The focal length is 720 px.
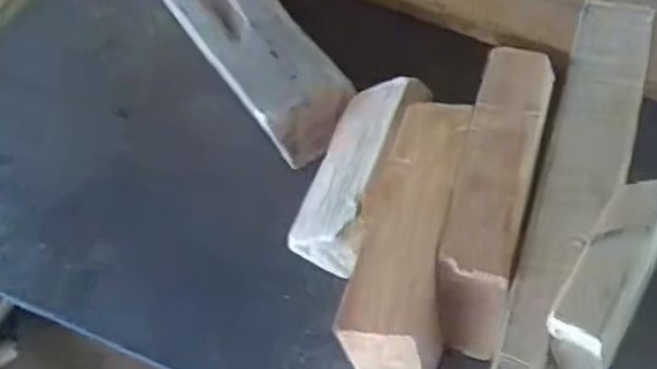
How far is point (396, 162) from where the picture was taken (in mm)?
260

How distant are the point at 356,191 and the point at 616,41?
0.118m

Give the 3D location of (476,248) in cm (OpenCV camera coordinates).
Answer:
(5.0, 2.1, 23.4)

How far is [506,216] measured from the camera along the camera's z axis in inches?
9.36

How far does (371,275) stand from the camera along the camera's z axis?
239 mm

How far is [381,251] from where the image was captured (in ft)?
0.796

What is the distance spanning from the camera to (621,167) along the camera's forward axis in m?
0.241

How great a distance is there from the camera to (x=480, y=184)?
0.246 meters

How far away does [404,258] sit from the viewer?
239 millimetres

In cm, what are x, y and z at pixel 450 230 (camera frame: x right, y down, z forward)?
(4.2, 1.6, 23.9)

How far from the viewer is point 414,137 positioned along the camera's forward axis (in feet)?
0.867

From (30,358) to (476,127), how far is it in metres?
1.118

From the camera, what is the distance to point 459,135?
259mm

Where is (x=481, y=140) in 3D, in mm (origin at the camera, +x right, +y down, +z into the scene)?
(56, -16, 255)
